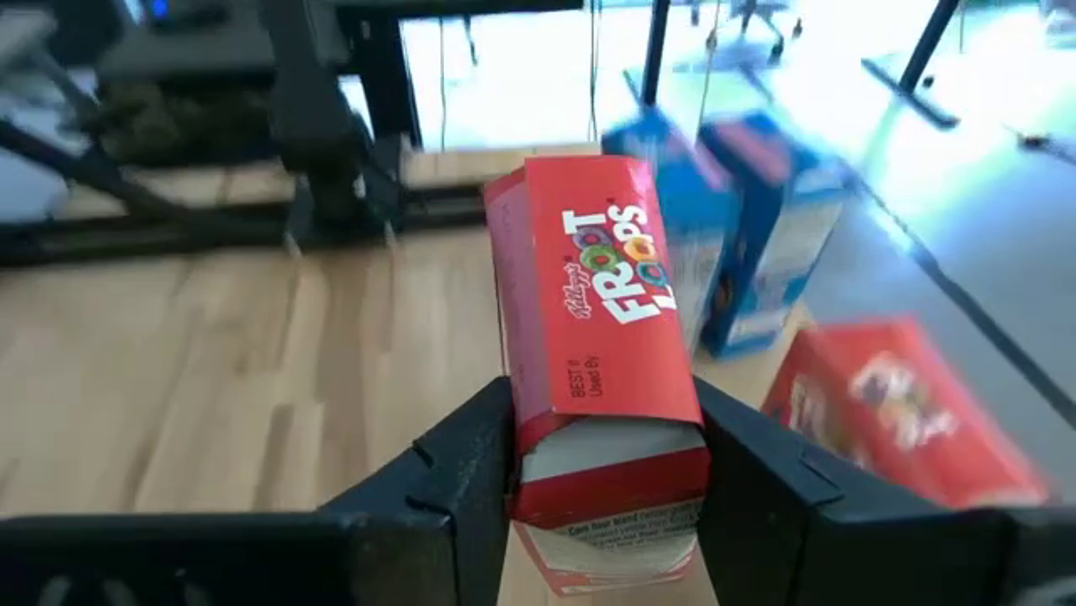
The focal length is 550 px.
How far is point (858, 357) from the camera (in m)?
0.173
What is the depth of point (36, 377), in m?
0.495
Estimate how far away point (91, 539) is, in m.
0.035
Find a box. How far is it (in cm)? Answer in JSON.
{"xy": [614, 455], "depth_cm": 8.5}
